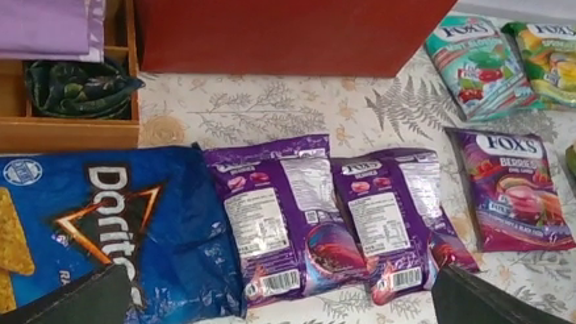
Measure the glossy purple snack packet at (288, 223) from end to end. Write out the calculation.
True span ≈ 15.6 cm
Edge pixels: (265, 143), (309, 295)
Span in pixels = √((309 − 265)² + (295 − 143)²) = 158 px
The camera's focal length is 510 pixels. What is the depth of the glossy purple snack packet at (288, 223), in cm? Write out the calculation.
Distance from the camera = focal length × true span / span in pixels = 510 × 15.6 / 158 = 50.4 cm
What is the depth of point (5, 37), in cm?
39.0
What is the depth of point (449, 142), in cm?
62.9
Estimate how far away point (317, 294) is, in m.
0.48
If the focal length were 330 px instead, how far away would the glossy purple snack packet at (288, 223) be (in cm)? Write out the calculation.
Distance from the camera = focal length × true span / span in pixels = 330 × 15.6 / 158 = 32.6 cm
